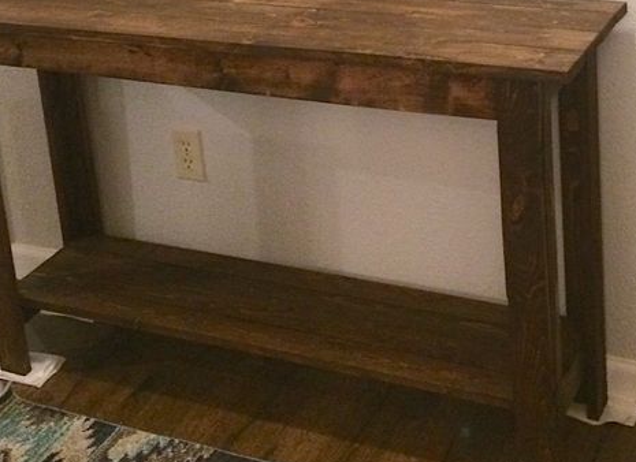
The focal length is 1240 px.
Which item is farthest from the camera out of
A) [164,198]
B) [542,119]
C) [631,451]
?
[164,198]

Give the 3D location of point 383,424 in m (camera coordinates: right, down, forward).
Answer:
(0.12, 0.35, 2.26)

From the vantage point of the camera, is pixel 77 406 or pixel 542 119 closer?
pixel 542 119

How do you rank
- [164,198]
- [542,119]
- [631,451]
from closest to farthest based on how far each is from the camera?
[542,119] < [631,451] < [164,198]

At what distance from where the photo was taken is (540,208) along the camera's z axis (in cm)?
181

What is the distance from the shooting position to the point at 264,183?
2.43 metres

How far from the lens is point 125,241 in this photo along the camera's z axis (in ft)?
8.52

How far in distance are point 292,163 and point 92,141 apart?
0.47 meters

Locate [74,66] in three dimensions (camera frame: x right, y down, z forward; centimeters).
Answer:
(-41, -28, 209)

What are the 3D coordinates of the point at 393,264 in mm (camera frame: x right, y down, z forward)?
(142, 63, 2354)

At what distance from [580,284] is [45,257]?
122cm

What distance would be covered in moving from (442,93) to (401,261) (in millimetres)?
611

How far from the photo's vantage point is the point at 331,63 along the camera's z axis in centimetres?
185

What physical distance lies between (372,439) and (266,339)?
0.86 feet

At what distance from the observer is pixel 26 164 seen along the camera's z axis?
2667mm

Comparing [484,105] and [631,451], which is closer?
[484,105]

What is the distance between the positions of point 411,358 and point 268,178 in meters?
0.52

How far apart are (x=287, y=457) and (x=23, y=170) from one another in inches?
36.3

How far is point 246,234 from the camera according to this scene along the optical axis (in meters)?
2.50

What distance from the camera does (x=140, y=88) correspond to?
2465 mm

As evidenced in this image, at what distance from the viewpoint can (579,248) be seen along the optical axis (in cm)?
209

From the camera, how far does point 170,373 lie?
2.46 meters

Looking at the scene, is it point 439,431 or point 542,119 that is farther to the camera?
point 439,431
